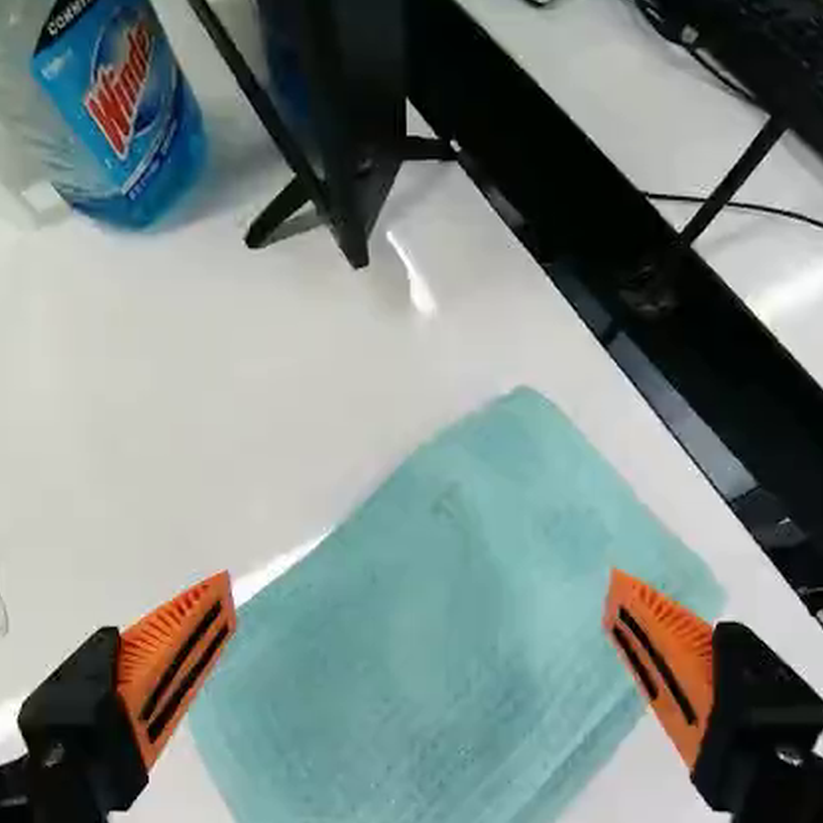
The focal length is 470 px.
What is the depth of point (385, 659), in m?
0.232
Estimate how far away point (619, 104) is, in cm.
33.4
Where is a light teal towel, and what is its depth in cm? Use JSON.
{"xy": [419, 695], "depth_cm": 22.7}
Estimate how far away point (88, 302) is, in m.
0.300
